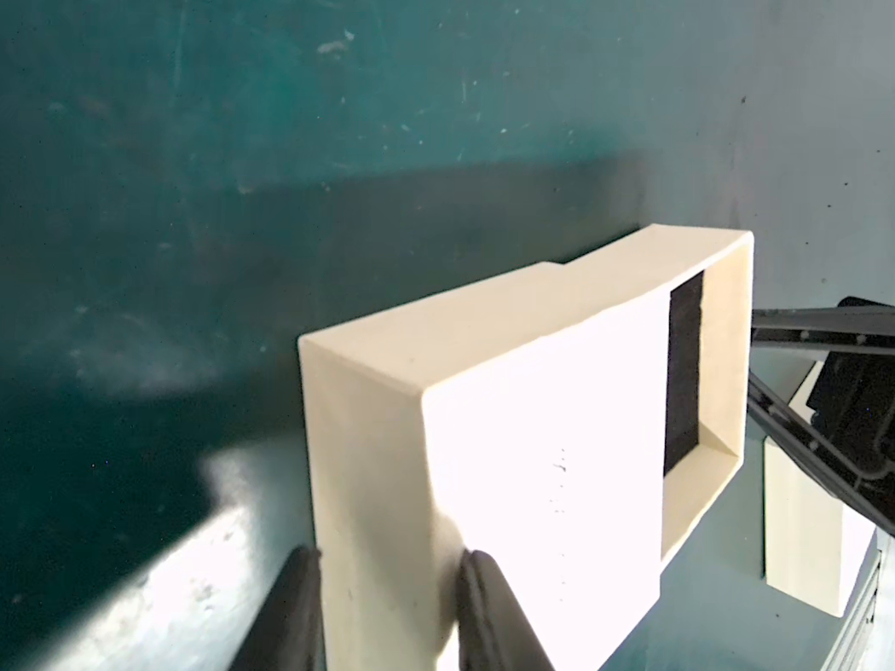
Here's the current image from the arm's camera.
sideways and vertical correction to aim the gripper at the white box @ <487, 396> in centimetres?
Right: 1.6 centimetres, up: 2.7 centimetres

From the fingertips, how far forward (along the gripper axis) is the white box @ <487, 396> in centimetres?
~1.3 centimetres

